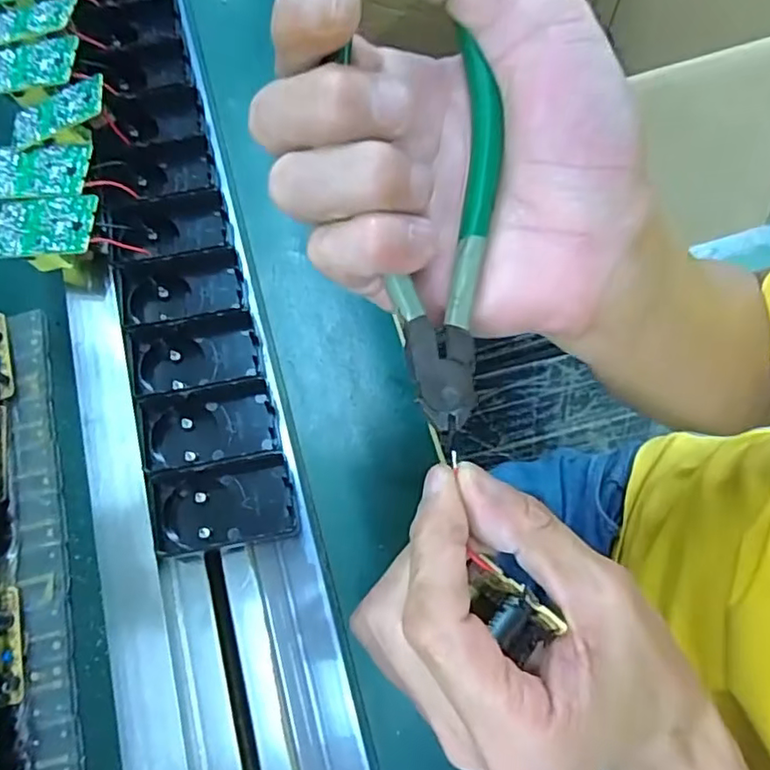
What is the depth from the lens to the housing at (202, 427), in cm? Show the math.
Edges: (142, 440), (276, 413)
Physical span across the view ≈ 7.4 cm
Apparent span = √((276 − 142)² + (440 − 413)²) = 137 px
Focal length ≈ 580 px
Depth = focal length × physical span / apparent span = 580 × 7.4 / 137 = 31.3 cm
